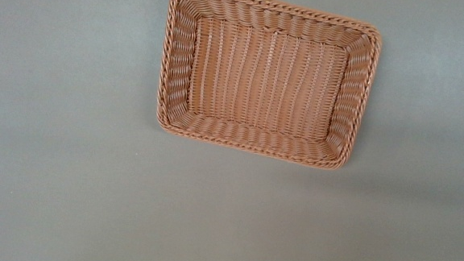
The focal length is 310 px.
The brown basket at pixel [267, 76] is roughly 243 mm across.
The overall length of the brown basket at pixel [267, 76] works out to 342 mm.
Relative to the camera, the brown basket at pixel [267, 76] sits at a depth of 569 mm.
